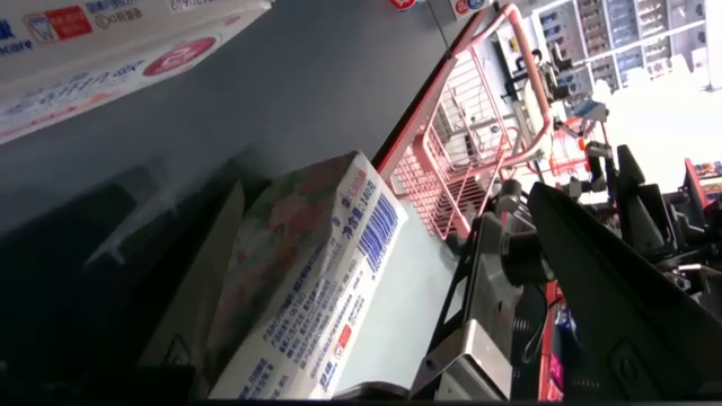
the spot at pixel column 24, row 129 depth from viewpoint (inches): 4
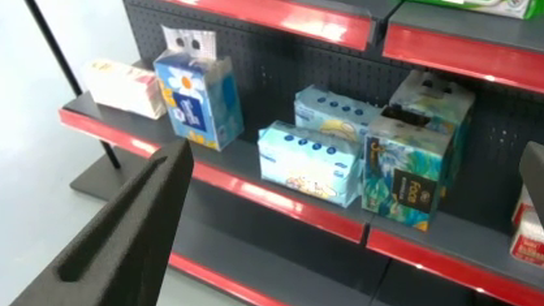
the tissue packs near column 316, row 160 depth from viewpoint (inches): 31
